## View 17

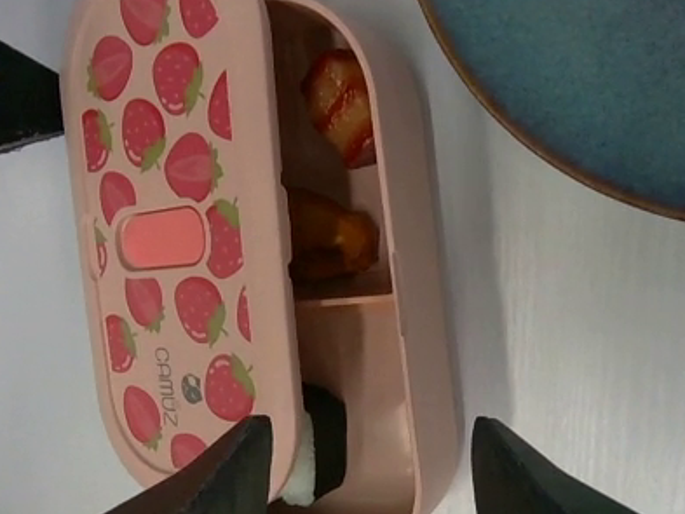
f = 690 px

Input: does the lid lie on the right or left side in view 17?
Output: left
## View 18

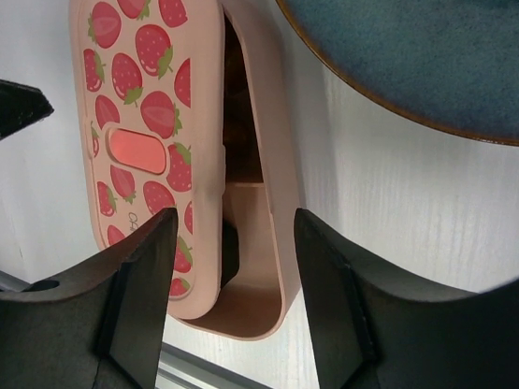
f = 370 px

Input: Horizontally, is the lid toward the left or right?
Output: left
